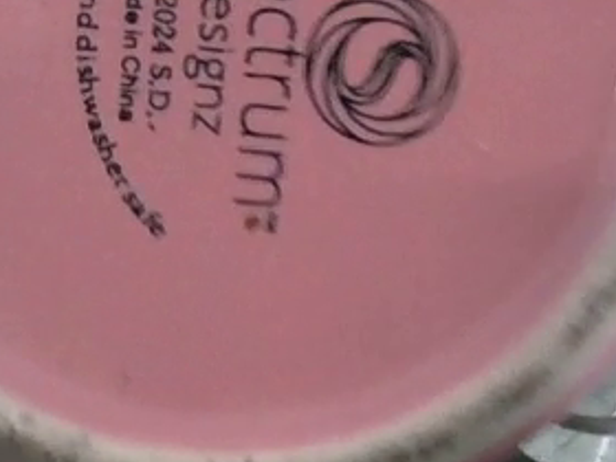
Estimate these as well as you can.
i need the depth for the point at (460, 238)
(Unit: metres) Answer in a sentence.

The estimated depth of the point at (460, 238) from the camera is 0.068 m.

What's the depth of the point at (553, 403) in this frame? (Unit: metres) Answer in a sentence.

From the viewpoint of this photo, the point at (553, 403) is 0.070 m away.

How far is the point at (540, 144) from where the picture was taken? (Unit: metres) Tell me briefly.

The depth of the point at (540, 144) is 0.068 m.

how far away is the point at (608, 265) from the camera in this shot
(Unit: metres) Answer in a sentence.

The camera is separated from the point at (608, 265) by 0.068 m.

Find the real distance, not the image one, between the point at (498, 20) and the point at (540, 144). (Unit: metres) Answer in a sentence.

From the point at (498, 20) to the point at (540, 144) it is 0.010 m.

Depth reading at the point at (515, 3)? (Unit: metres) Answer in a sentence.

The distance from the camera to the point at (515, 3) comes out to 0.067 m.

Tell me the distance from the viewpoint to the point at (498, 20). (Unit: metres) Answer in a sentence.

From the viewpoint of this photo, the point at (498, 20) is 0.067 m away.

